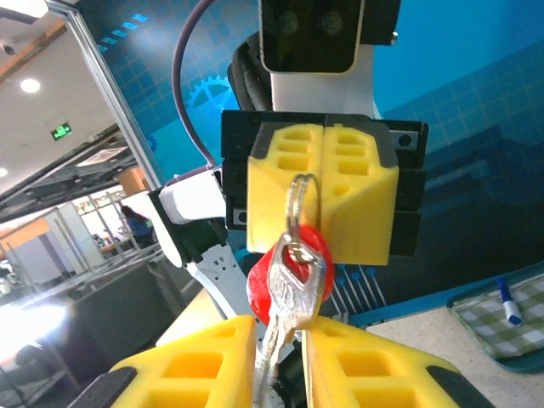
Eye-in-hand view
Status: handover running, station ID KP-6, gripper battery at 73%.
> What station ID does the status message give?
KP-6
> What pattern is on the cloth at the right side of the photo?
It has a green and white checked pattern.
> Which would the camera see as farther away: the red tag seen at x=259, y=297 or point x=37, y=352?
point x=37, y=352
> What is the true 3D distance from the keys seen at x=289, y=290 to point x=99, y=116? Roughly is fine.
485cm
> Which sits further from the lens, point x=202, y=61 or point x=135, y=363?
point x=202, y=61
> distance camera the keys seen at x=289, y=290
Roughly is fine.
8cm
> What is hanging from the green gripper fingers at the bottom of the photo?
The gripper fingers at the bottom are yellow, not green, and they are holding a key.
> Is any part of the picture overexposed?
Yes, there is a very bright, washed-out patch of light at the left edge.
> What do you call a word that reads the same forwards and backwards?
It is called a palindrome.
